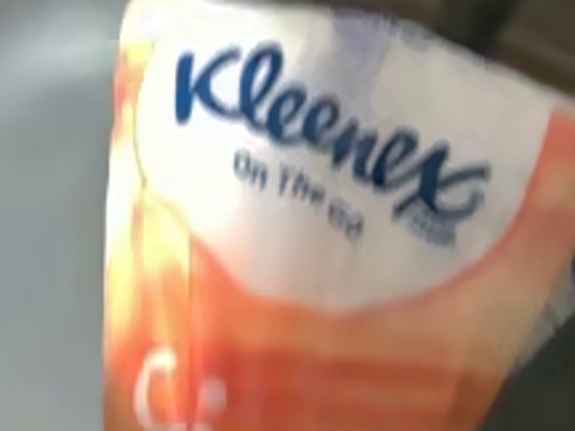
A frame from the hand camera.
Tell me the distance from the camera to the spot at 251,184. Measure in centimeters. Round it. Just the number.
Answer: 7
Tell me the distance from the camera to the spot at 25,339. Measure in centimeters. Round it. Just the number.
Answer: 18
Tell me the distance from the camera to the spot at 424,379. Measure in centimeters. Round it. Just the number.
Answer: 7
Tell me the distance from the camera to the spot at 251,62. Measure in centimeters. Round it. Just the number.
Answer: 7
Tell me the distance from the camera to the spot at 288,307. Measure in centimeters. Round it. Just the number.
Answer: 7
